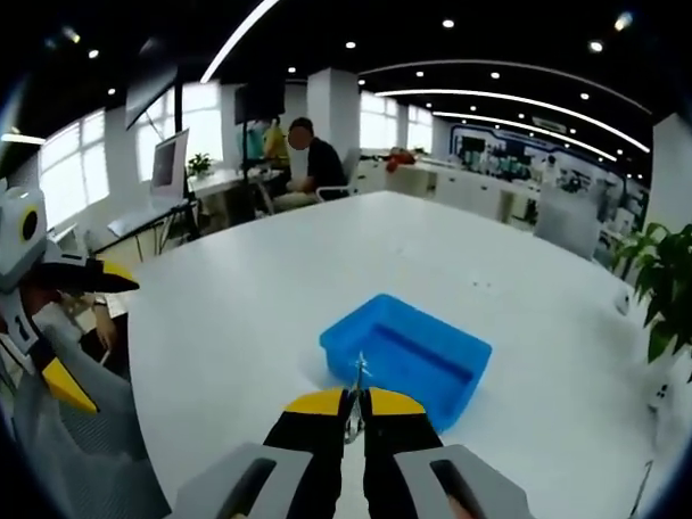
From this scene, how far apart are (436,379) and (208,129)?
463.9 cm

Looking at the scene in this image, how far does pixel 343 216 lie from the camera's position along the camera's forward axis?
2.615ft

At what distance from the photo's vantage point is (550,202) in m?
1.018

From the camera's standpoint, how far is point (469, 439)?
0.566ft

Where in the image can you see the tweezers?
(359, 377)

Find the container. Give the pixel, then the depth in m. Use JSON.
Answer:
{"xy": [425, 362], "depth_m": 0.273}

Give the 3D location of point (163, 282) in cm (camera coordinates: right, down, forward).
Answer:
(-41.9, 4.7, 43.3)

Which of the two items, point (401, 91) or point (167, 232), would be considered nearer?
point (167, 232)

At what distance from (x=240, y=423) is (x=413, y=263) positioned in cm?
44.0

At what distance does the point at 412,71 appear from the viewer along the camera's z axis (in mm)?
3277

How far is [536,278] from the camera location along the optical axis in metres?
0.452

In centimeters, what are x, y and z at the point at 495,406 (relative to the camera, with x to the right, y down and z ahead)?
(17.4, 17.1, 20.1)

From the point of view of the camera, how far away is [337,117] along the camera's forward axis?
352.0 centimetres

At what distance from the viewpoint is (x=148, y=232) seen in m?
2.949

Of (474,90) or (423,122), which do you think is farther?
(423,122)

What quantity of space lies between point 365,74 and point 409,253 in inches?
188.62

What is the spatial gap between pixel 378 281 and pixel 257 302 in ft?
0.724

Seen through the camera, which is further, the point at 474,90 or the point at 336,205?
the point at 474,90

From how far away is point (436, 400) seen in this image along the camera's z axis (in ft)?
0.732
